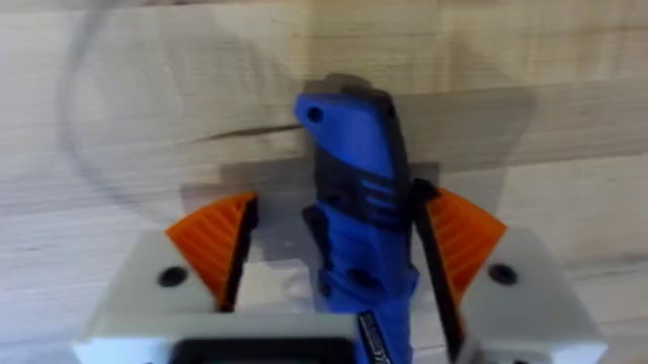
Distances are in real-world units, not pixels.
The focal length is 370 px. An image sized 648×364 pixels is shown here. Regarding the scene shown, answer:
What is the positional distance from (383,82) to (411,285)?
11.4 centimetres

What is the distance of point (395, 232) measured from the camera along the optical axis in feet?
0.65

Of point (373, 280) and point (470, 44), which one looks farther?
point (373, 280)

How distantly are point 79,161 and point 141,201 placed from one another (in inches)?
1.34

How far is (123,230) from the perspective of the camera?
198mm

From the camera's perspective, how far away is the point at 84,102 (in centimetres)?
17.0

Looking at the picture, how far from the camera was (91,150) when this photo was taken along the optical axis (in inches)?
7.04

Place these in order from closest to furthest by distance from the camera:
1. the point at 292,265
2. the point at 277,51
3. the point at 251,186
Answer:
1. the point at 277,51
2. the point at 251,186
3. the point at 292,265

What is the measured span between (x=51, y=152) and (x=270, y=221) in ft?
0.37

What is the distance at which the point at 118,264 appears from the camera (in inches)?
8.12

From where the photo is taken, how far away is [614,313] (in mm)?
281

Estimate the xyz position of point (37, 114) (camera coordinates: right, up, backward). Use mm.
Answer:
(-133, 28, -169)

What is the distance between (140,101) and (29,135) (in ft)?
0.18

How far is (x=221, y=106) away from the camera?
0.18 m

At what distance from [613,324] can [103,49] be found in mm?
381

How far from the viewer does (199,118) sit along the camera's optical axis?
0.590 feet

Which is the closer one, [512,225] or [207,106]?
[207,106]

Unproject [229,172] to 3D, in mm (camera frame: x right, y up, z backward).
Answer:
(-52, 2, -193)

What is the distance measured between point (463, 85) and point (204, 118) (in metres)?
0.13

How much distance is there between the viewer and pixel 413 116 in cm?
19.5

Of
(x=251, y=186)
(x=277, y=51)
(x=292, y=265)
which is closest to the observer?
(x=277, y=51)

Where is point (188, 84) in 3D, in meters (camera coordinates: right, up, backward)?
(-0.065, 0.043, -0.173)

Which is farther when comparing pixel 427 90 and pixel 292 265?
pixel 292 265
